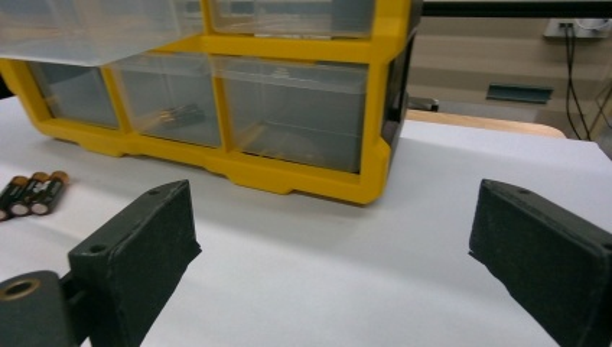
1. Where along the depth axis is pixel (140, 304), counting from the camera? Reply in plain English.
Seen from the camera, pixel (140, 304) lies at a depth of 6.9 cm.
2. Estimate how far from the lens pixel (197, 45) is. Reply in plain English.
The camera is separated from pixel (197, 45) by 22.7 cm.
3. Please give distance of pixel (233, 187) from pixel (565, 107). Reply in plain English.
Measured point to point, pixel (233, 187) and pixel (565, 107) are 142.2 cm apart.
